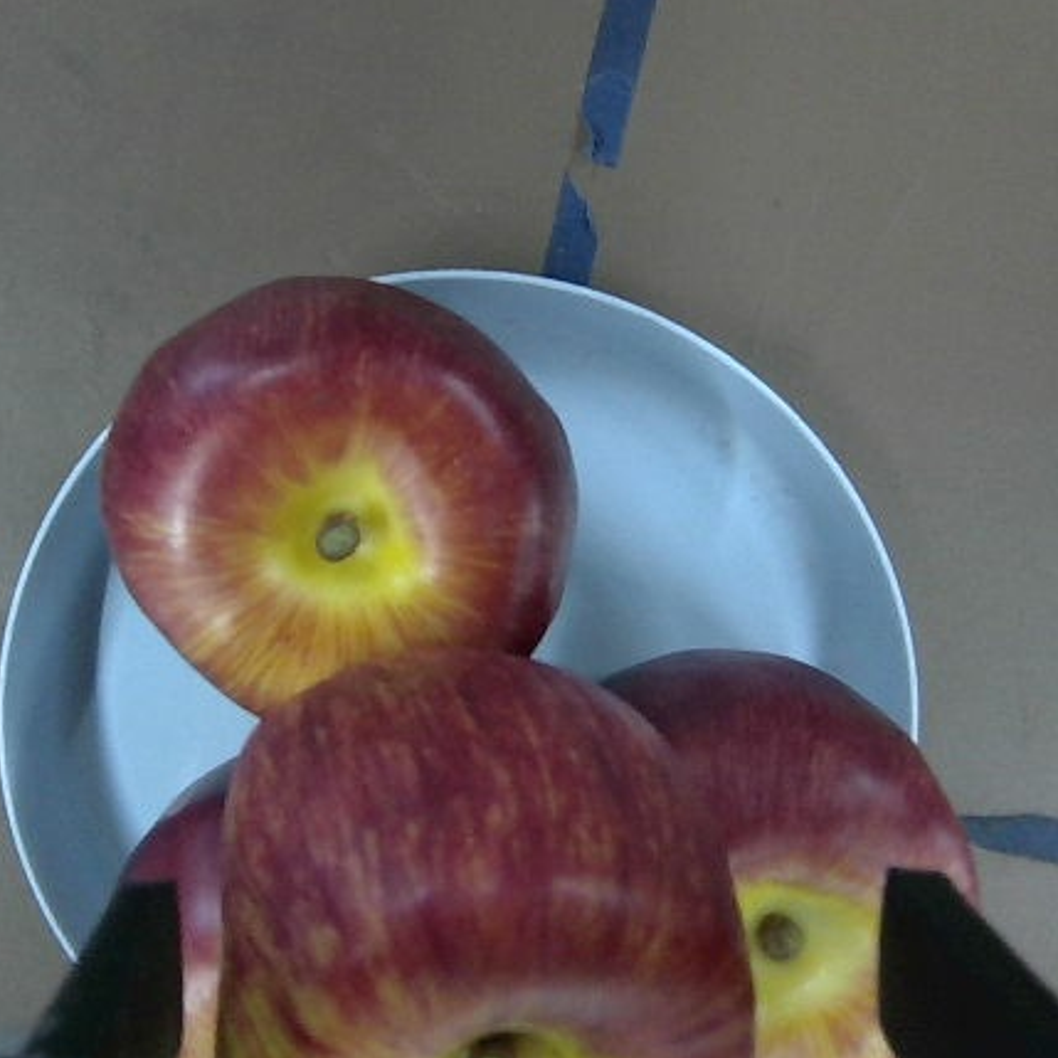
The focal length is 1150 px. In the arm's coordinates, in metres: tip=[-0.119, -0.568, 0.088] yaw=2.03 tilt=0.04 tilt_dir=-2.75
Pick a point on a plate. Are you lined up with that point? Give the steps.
Plate: at (726, 536)
Going straight down, the gripper lands at: (524, 903)
Offset right in the image ≈ 0.048 m
Offset up in the image ≈ 0.043 m
Image right, in the arm's axes = (cos(yaw), sin(yaw)) = (cos(2.03), sin(2.03)) = (-0.443, 0.896)
Image up, in the arm's axes = (-sin(yaw), cos(yaw)) = (-0.896, -0.443)
Move = offset right × image right + offset up × image up = 0.048 × (-0.443, 0.896) + 0.043 × (-0.896, -0.443) = (-0.060, 0.024) m
Goal = tip + move = (-0.119, -0.568) + (-0.060, 0.024) = (-0.179, -0.544) m
Length of the move = √((-0.060)² + 0.024²) = 0.065 m
Lined up (within 0.02 m)? 0.065 ≥ 0.02, so no
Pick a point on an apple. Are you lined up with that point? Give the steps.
Apple: at (339, 482)
Going straight down, the gripper lands at: (524, 903)
Offset right in the image ≈ -0.025 m
Offset up in the image ≈ 0.059 m
Image right, in the arm's axes = (cos(yaw), sin(yaw)) = (cos(2.03), sin(2.03)) = (-0.443, 0.896)
Image up, in the arm's axes = (-sin(yaw), cos(yaw)) = (-0.896, -0.443)
Move = offset right × image right + offset up × image up = -0.025 × (-0.443, 0.896) + 0.059 × (-0.896, -0.443) = (-0.042, -0.049) m
Goal = tip + move = (-0.119, -0.568) + (-0.042, -0.049) = (-0.161, -0.617) m
Length of the move = √((-0.042)² + (-0.049)²) = 0.065 m
Lined up (within 0.02 m)? 0.065 ≥ 0.02, so no
